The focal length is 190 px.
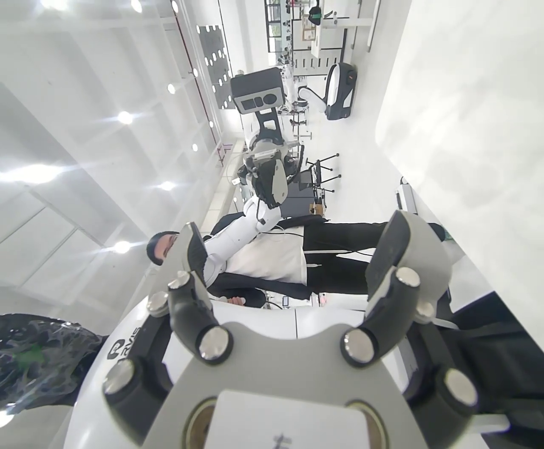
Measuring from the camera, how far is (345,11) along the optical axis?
258.5cm

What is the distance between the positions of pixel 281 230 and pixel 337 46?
10.538ft

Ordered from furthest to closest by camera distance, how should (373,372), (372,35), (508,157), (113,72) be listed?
(113,72) > (372,35) > (508,157) > (373,372)

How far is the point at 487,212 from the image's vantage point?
9.93 inches

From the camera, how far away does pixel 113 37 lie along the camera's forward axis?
11.108 ft

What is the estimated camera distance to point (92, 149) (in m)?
3.162

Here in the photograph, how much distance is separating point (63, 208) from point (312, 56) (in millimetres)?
4425

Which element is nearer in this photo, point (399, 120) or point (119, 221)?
point (399, 120)

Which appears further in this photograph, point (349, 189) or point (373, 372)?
point (349, 189)

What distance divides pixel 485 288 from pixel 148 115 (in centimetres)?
544.5

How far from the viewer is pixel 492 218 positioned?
0.247m

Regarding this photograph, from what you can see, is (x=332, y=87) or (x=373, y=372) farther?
(x=332, y=87)

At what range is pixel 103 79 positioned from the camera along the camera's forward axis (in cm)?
327.6

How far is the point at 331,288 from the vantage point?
91.0cm

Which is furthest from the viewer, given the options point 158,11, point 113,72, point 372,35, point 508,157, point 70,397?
point 158,11

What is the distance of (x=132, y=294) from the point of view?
3.763m

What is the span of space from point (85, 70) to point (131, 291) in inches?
155.24

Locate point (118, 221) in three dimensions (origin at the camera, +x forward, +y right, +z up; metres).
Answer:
(3.560, -3.189, -0.221)

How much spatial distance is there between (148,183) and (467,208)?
5.045m

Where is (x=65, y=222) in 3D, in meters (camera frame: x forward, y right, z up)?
(2.854, -3.359, -0.184)

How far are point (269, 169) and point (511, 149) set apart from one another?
290 mm

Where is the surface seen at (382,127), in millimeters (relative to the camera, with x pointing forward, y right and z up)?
(536, 267, 235)

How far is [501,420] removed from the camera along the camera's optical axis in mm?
444
